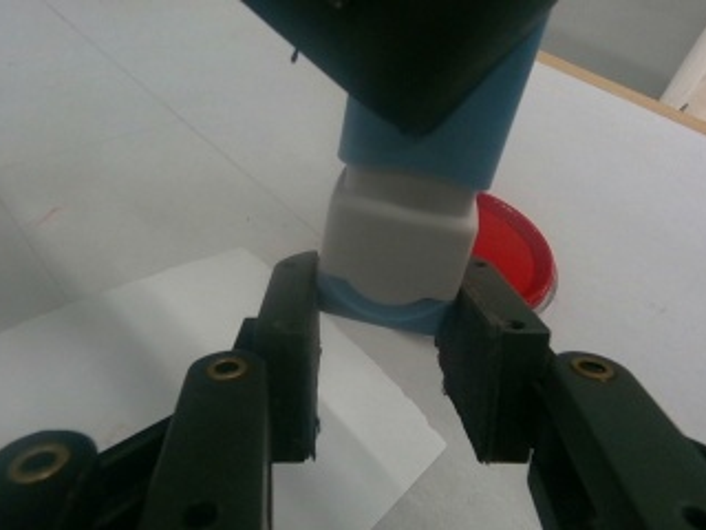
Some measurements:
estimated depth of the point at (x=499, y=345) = 71 mm
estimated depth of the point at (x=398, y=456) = 135 mm
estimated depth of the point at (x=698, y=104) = 2119 mm
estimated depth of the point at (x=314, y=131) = 255 mm
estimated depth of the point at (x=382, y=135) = 73 mm
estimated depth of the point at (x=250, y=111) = 260 mm
